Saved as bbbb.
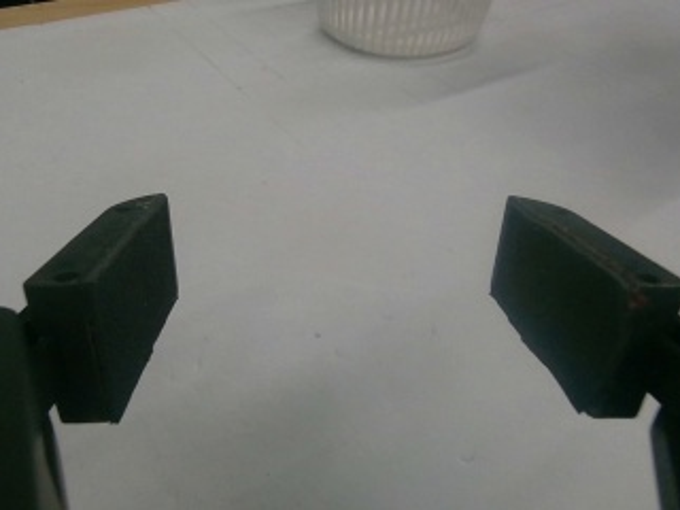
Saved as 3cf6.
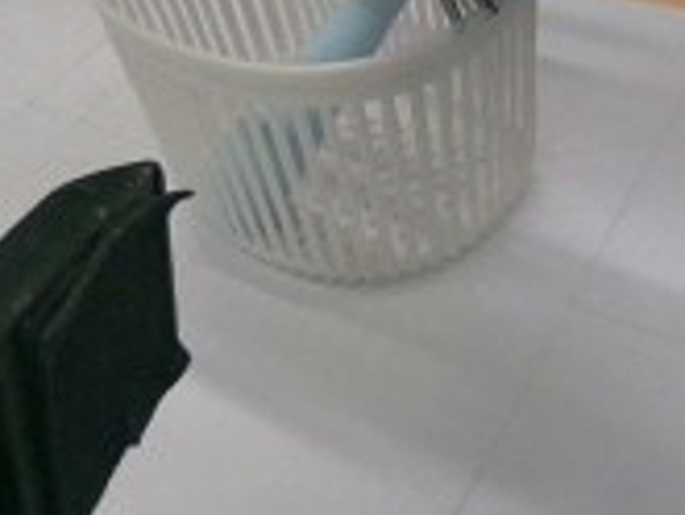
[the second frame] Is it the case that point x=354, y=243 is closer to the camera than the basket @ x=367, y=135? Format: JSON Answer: {"estimate": false}
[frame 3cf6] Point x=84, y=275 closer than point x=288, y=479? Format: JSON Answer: {"estimate": true}
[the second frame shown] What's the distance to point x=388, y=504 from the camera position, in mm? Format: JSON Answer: {"estimate_mm": 237}
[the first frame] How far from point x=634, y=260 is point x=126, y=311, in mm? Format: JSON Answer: {"estimate_mm": 90}
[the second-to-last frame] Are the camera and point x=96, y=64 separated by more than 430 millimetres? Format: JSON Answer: {"estimate": false}
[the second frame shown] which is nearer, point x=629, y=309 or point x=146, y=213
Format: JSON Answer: {"estimate": "point x=146, y=213"}
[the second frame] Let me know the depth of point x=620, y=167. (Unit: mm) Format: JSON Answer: {"estimate_mm": 295}
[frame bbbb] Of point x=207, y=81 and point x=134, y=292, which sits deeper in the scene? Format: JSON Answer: {"estimate": "point x=207, y=81"}
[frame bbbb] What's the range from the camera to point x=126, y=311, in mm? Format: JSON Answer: {"estimate_mm": 81}
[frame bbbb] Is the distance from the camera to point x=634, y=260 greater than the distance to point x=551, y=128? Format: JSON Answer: {"estimate": false}
